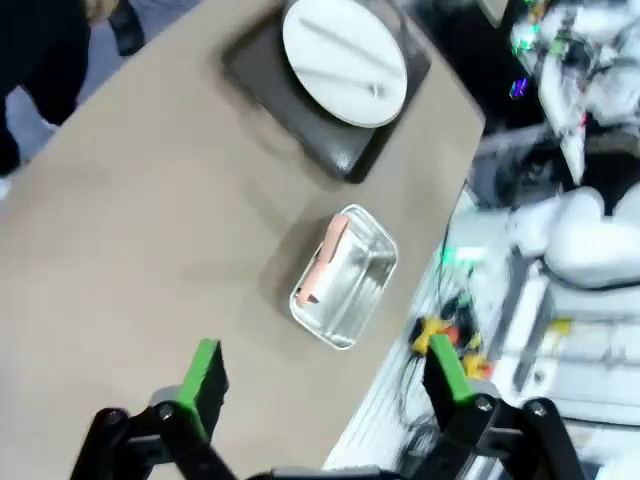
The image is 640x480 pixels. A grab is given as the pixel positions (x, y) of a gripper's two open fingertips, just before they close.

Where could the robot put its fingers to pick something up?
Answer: [[307, 237], [344, 274]]

